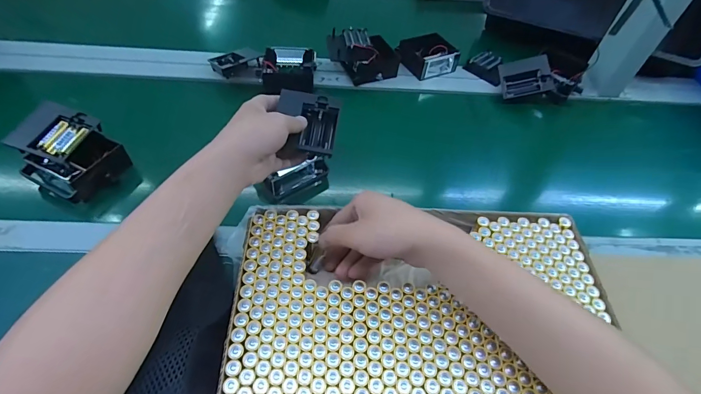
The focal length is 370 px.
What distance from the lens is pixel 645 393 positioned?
0.899 ft

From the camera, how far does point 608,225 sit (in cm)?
93.9

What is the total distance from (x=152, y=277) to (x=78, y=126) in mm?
344

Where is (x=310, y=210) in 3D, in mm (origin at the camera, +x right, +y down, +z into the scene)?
(-46, 15, 429)

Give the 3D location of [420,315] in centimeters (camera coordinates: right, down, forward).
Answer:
(6.8, 11.6, 36.1)

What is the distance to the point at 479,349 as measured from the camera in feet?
1.133

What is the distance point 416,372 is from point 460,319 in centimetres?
6.8

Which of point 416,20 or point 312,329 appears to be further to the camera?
point 416,20

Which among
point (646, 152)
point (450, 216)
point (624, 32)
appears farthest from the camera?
point (646, 152)

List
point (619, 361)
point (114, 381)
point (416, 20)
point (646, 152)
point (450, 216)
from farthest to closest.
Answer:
point (416, 20)
point (646, 152)
point (450, 216)
point (619, 361)
point (114, 381)

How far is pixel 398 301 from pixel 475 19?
78.7 cm

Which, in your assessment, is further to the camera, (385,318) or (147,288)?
(385,318)

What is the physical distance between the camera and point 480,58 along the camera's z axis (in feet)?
2.384

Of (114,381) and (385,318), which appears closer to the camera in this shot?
(114,381)

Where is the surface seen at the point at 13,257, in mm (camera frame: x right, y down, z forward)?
(-436, 79, 478)

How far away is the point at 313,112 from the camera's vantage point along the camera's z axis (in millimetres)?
470

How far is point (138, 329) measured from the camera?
0.273 m

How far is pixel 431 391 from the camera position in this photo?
1.056 ft

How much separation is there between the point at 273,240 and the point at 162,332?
0.141 meters

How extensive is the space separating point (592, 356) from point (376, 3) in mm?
895

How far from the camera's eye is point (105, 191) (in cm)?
50.8

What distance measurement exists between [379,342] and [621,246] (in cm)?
36.1

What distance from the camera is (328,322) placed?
352 mm
